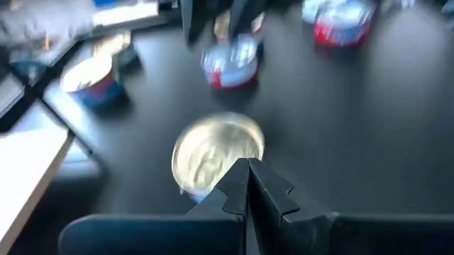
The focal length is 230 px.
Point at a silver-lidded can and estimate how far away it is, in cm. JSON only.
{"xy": [223, 139], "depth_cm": 22.1}
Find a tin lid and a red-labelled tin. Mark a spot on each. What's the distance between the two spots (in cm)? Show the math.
Tin lid: pixel (82, 76), depth ≈ 37.0 cm
Red-labelled tin: pixel (342, 20), depth ≈ 39.1 cm
Difference in the image plane ≈ 44.6 cm
Depth difference = 39.1 - 37.0 = 2.1 cm
Total distance = √(difference in the image plane² + depth difference²) = √(44.6² + 2.1²) = 44.6 cm
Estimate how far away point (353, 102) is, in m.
0.285
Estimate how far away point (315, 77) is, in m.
0.332
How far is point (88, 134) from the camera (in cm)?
33.4
